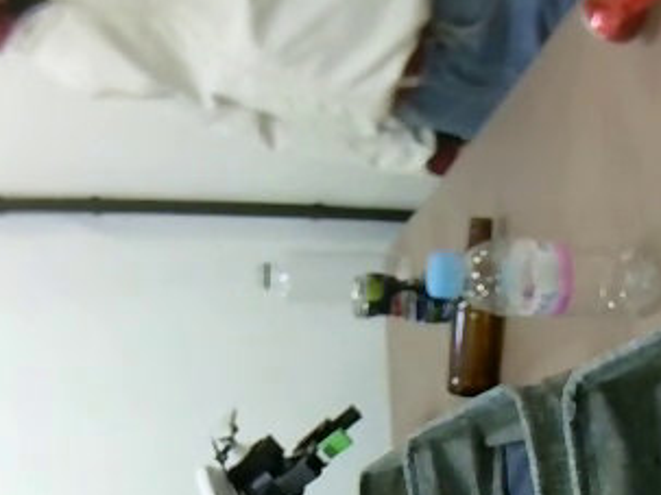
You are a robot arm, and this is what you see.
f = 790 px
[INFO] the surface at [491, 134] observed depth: 88.7 cm
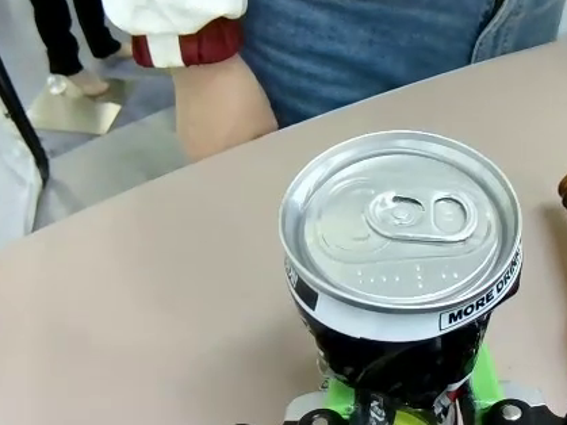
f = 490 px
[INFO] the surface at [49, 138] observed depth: 157.5 cm
